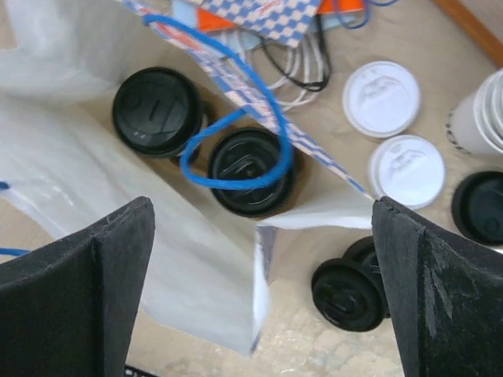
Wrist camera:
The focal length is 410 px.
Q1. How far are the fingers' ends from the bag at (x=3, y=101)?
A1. ~26.6 cm

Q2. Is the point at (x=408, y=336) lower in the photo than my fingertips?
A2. yes

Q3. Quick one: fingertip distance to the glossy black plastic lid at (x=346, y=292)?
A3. ~32.4 cm

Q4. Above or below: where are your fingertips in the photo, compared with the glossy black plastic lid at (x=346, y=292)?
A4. above

